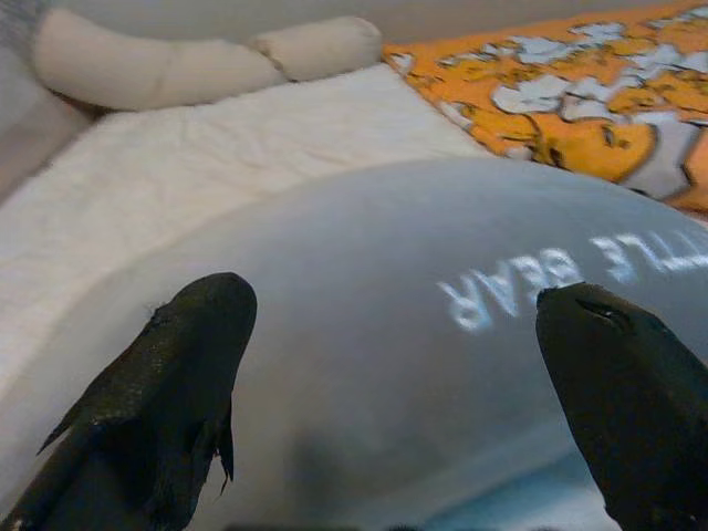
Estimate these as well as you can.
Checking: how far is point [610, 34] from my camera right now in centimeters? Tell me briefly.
About 100.8 centimeters from the camera.
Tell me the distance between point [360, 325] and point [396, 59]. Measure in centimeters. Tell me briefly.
approx 103.3 centimeters
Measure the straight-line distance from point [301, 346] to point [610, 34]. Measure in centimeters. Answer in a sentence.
They're about 115.3 centimeters apart.
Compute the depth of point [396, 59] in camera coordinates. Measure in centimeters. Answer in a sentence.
It's roughly 107.1 centimeters from the lens.
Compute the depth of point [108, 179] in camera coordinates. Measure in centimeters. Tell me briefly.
Estimated at 76.5 centimeters.
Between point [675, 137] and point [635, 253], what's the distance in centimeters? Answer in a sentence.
I'd say 34.0 centimeters.
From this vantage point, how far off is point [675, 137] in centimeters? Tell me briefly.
Around 45.7 centimeters.
